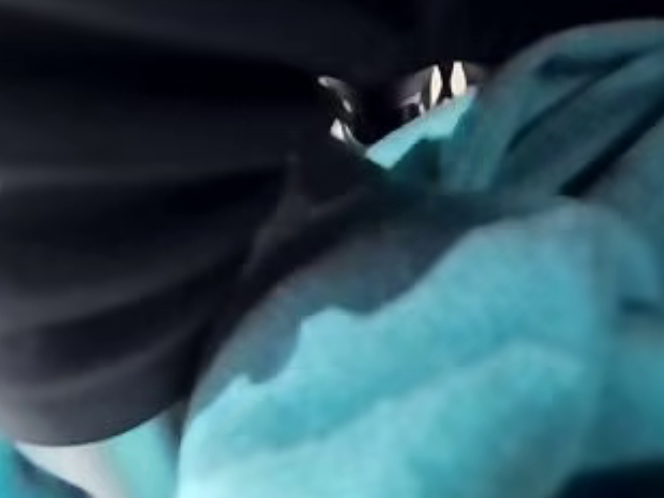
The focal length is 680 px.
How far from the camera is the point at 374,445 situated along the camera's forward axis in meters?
0.064

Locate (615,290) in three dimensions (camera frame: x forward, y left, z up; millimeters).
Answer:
(69, -30, -4)

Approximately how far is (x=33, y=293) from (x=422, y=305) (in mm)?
42

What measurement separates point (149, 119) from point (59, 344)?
3.1cm

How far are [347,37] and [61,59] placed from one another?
27 mm

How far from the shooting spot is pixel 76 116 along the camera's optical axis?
6.6 cm

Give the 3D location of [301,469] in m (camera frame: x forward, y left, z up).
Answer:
(0.067, 0.003, -0.022)

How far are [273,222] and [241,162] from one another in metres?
0.014

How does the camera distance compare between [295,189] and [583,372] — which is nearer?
[583,372]

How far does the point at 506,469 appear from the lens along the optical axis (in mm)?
59

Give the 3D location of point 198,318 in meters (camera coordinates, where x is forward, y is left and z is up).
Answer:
(0.085, 0.016, -0.009)

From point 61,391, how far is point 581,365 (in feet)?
0.203

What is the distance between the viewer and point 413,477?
0.060 metres

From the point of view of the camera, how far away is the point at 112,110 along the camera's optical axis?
0.221ft

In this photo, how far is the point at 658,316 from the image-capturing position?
0.236 feet

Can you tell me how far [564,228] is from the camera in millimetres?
70

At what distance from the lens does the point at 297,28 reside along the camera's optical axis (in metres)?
0.069

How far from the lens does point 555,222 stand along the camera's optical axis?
0.071m

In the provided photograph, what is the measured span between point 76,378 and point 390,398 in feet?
0.134
